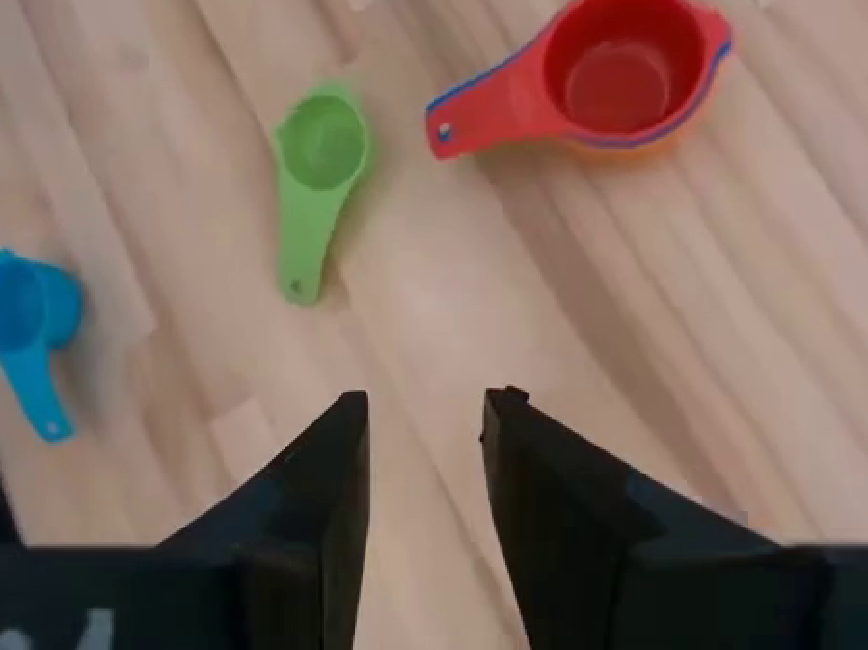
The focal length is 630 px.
[request] You're looking through the wrist camera. How would you move to aim straight at the red cup near x=602, y=83?
[reply] Needs 11.4 cm right and 5.1 cm up to point at the red cup near x=602, y=83.
[request] I need to line up with the light blue cup near x=27, y=294. How far sideways?
[reply] For the light blue cup near x=27, y=294: 26.8 cm left.
[request] How far must I push the gripper forward so the fingertips line up with the light blue cup near x=27, y=294?
[reply] 33.9 cm more.
